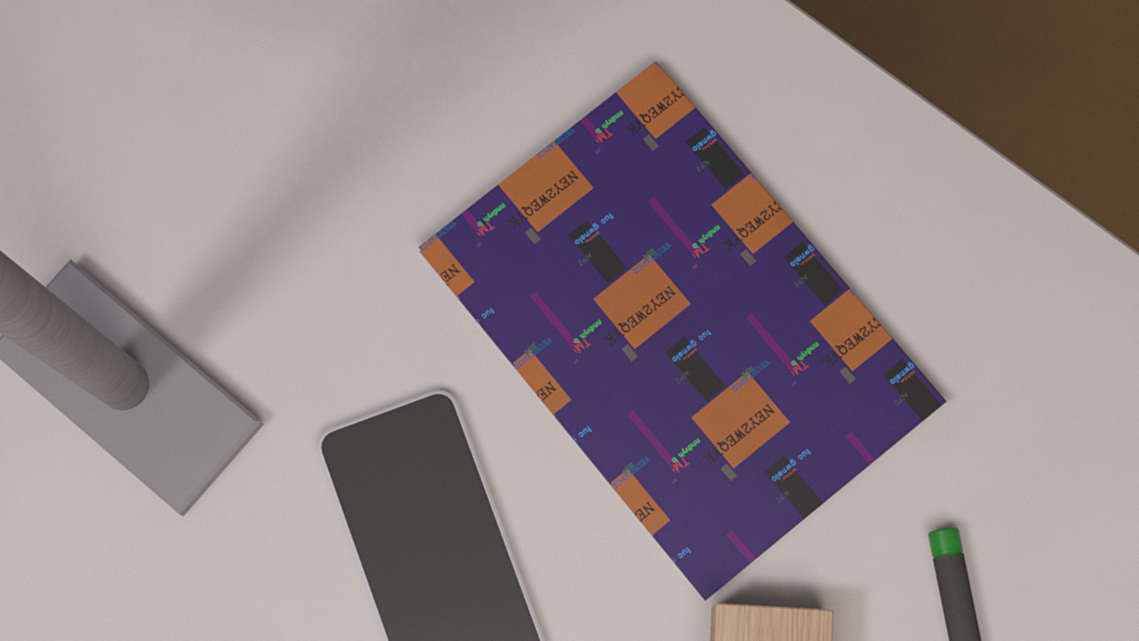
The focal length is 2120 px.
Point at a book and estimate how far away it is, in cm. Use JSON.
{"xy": [681, 329], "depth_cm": 104.9}
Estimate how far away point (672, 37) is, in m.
1.088
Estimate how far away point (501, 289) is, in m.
1.053
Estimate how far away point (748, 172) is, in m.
1.064
